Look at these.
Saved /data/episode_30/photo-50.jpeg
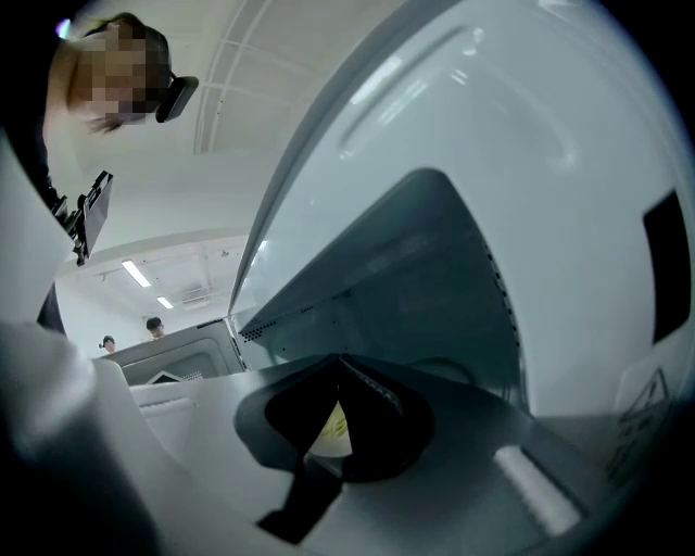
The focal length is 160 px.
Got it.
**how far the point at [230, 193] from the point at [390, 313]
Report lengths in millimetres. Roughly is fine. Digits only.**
2249

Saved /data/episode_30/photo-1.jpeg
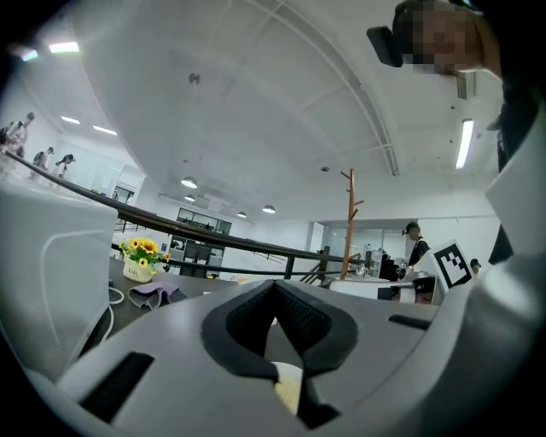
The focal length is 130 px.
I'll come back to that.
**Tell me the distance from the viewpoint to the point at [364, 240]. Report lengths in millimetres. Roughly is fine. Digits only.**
4457

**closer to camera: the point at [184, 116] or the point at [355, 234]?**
point at [184, 116]

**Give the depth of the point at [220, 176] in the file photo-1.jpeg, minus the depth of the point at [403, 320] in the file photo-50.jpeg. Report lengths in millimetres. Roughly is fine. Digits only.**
4811

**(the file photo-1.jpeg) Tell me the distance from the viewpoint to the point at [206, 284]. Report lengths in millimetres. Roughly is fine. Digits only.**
562

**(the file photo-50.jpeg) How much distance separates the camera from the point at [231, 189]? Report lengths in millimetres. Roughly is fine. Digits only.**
1673

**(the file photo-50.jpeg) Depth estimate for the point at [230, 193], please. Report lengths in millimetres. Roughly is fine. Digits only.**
1651

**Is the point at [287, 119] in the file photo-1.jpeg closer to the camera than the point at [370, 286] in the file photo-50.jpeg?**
No

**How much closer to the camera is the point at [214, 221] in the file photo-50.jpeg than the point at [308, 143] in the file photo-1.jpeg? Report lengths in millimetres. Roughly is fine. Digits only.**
1498

